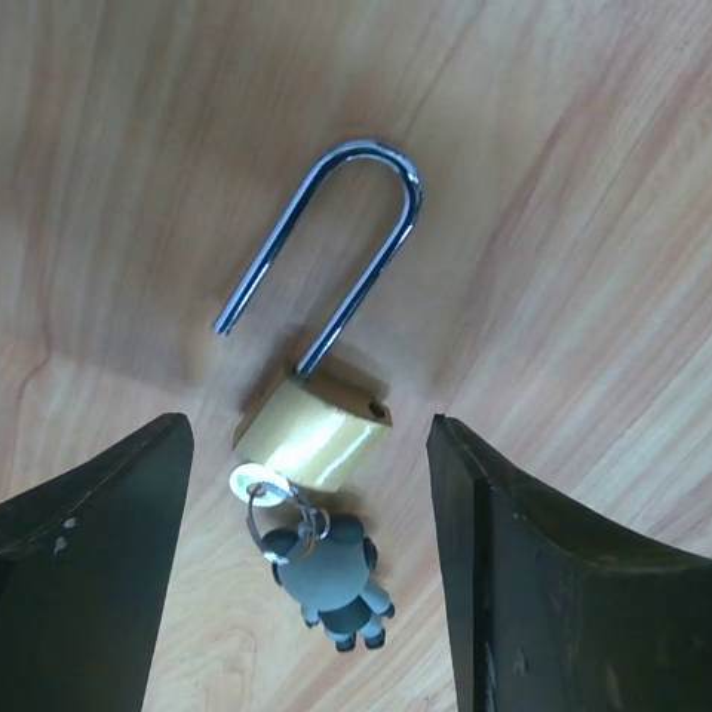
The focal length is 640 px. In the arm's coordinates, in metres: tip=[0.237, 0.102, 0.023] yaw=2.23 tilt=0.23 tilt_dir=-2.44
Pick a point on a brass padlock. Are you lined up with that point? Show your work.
Brass padlock: at (313, 429)
Where the gripper would land: (301, 429)
Gap right in the image ≈ 0.003 m
Gap up in the image ≈ 0.000 m
Image right, in the arm's axes = (cos(yaw), sin(yaw)) = (cos(2.23), sin(2.23)) = (-0.612, 0.790)
Image up, in the arm's axes = (-sin(yaw), cos(yaw)) = (-0.790, -0.612)
Move = gap right * image right + gap up * image up = 0.003 * (-0.612, 0.790) + 0.000 * (-0.790, -0.612) = (-0.002, 0.002) m
Target = tip + move = (0.237, 0.102) + (-0.002, 0.002) = (0.235, 0.104) m
Distance to move = sqrt((-0.002)^2 + 0.002^2) = 0.003 m
Lined up (within 0.02 m)? 0.003 < 0.02, so yes
